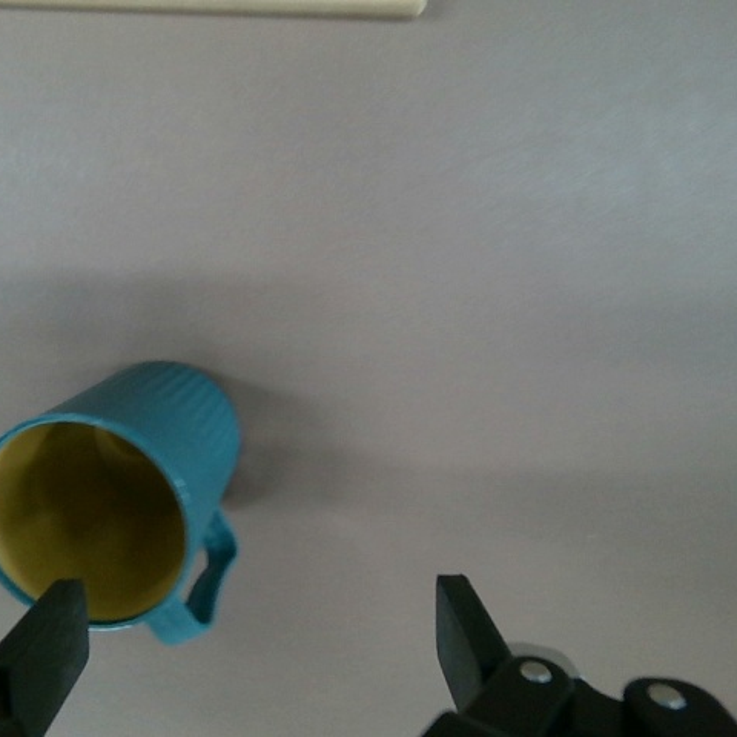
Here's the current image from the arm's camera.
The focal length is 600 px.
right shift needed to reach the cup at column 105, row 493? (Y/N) N.
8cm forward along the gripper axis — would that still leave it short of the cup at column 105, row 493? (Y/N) Y.
